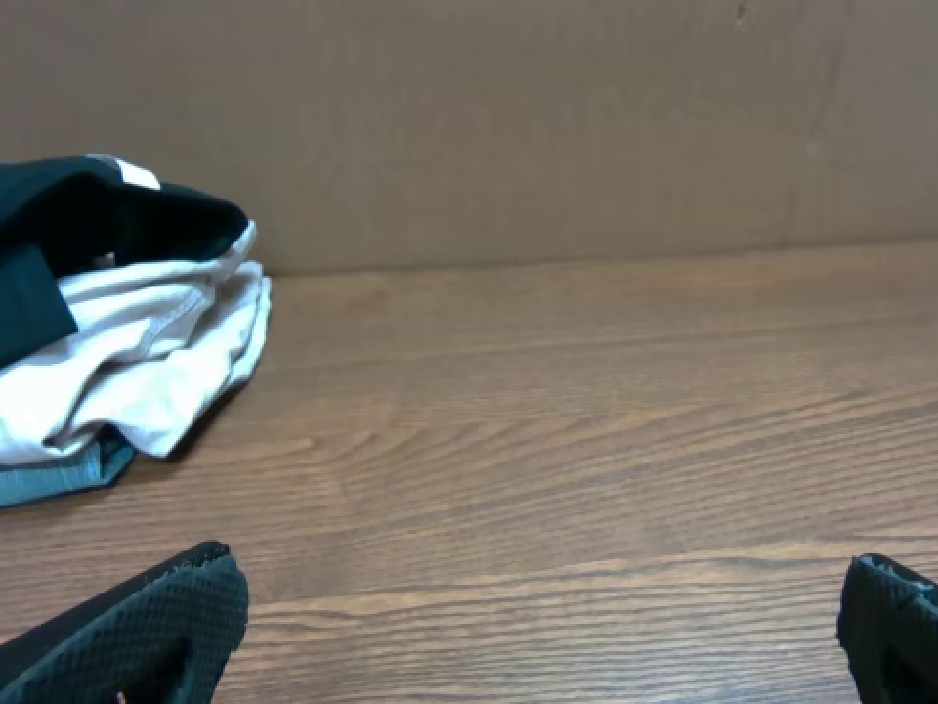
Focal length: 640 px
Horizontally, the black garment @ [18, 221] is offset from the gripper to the left.
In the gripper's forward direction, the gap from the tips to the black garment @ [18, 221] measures 24.9 cm.
